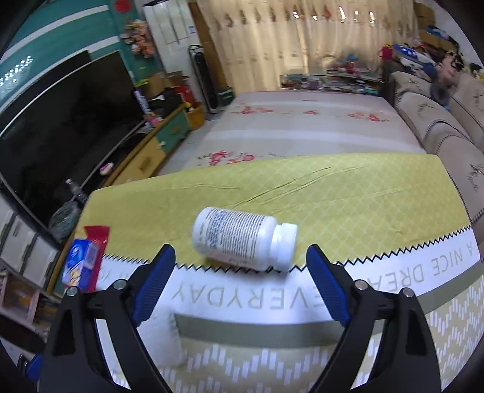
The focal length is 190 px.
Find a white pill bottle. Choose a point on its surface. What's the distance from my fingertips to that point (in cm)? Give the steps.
Where the fingertips would meet: pixel (241, 249), depth: about 12.9 cm
White pill bottle: pixel (245, 239), depth: about 14.1 cm
Ahead = object depth - fingertip depth = 14.1 - 12.9 = 1.2 cm
Right of the fingertips: about 0.3 cm
Down from the fingertips: about -0.5 cm
Distance = sqrt(ahead^2 + right^2 + down^2) = sqrt(1.2^2 + 0.3^2 + (-0.5)^2) = 1.3 cm
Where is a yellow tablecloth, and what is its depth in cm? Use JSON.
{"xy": [348, 196], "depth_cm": 17.4}
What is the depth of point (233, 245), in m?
0.144
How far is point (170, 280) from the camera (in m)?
0.170
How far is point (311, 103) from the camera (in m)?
1.525
